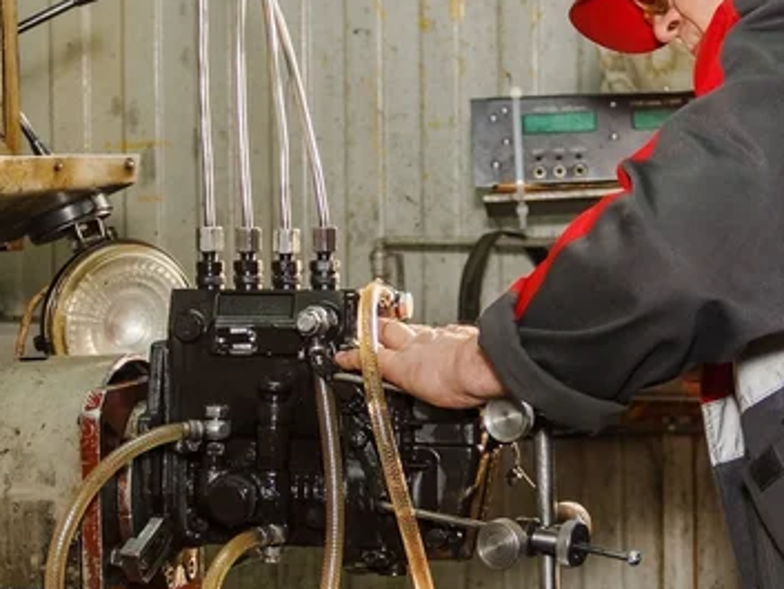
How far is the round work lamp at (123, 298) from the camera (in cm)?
220.3
